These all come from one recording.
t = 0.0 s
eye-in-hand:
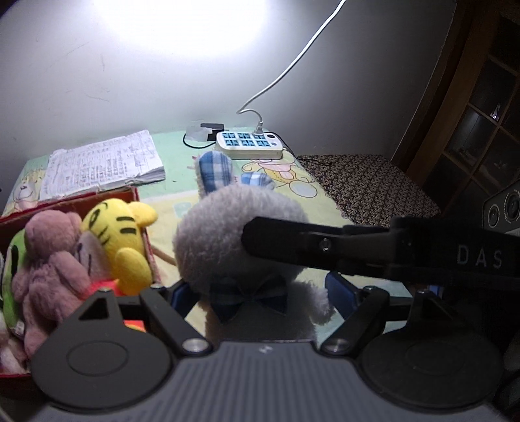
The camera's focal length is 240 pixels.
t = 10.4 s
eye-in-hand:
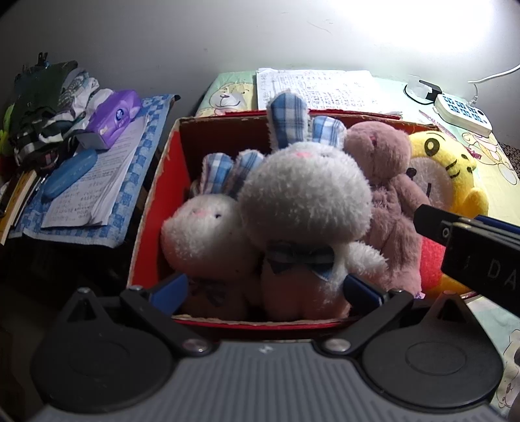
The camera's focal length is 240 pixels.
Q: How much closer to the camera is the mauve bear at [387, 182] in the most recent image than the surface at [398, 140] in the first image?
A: 1.035 metres
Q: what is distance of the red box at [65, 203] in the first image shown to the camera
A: around 0.205 metres
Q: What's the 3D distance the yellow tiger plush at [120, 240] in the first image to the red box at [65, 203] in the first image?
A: around 0.113 metres
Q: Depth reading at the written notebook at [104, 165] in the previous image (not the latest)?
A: around 0.421 metres
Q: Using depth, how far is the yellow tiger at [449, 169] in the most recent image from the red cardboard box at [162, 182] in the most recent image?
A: around 0.240 metres
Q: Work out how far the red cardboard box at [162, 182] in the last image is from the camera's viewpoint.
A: around 0.186 metres
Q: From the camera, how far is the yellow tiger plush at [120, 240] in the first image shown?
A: around 0.181 metres
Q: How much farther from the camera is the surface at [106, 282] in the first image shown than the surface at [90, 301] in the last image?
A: 0.104 metres
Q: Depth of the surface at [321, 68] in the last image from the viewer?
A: around 0.523 metres
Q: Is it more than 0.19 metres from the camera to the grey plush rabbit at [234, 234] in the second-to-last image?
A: no
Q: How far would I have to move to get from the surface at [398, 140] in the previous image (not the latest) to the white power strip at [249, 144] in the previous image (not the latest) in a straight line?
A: around 1.045 metres
